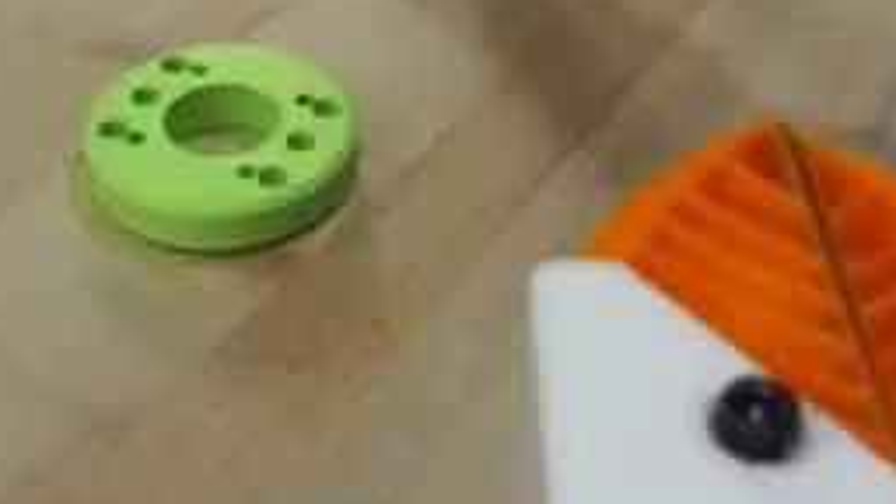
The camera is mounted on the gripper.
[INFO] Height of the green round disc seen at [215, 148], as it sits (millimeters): 22
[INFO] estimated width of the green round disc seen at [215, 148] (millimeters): 86
